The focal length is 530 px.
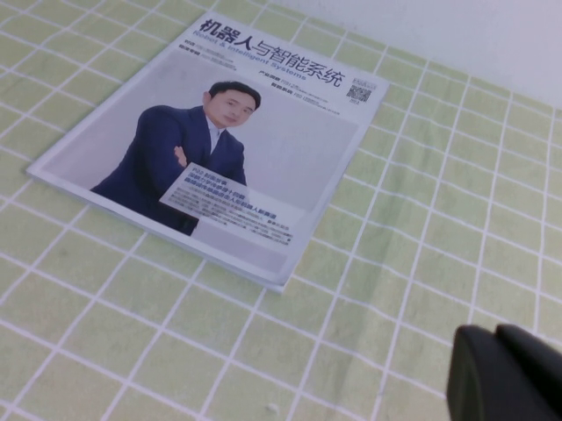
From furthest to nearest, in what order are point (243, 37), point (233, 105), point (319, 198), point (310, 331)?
point (243, 37) > point (233, 105) > point (319, 198) > point (310, 331)

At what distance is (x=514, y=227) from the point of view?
1.546 feet

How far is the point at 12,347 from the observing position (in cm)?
32.8

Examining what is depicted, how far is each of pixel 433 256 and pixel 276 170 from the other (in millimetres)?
149

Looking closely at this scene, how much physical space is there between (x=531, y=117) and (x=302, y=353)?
1.288 ft

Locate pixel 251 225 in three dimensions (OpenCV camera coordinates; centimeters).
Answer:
(-2.2, 0.3, 41.8)

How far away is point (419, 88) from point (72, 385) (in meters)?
0.447

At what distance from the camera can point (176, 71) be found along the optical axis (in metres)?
0.519

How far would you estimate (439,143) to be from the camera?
0.526 m

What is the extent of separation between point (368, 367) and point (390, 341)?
2.8 cm

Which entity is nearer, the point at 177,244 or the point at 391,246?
the point at 177,244

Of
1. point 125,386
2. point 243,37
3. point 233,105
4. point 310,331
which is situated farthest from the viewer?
point 243,37

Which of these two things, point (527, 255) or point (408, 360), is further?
point (527, 255)

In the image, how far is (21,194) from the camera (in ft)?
1.309

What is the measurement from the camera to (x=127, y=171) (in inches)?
16.85

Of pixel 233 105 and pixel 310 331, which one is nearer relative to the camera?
pixel 310 331

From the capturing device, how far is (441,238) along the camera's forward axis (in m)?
0.448

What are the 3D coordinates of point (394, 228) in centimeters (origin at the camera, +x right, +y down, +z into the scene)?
(9.6, 0.5, 44.5)

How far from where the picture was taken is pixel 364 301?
395mm

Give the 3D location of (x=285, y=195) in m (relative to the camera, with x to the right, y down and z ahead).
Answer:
(0.005, -0.023, 0.445)

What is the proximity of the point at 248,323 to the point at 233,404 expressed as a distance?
2.24 inches

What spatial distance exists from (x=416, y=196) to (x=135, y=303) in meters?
0.259

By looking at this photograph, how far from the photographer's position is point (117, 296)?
362mm
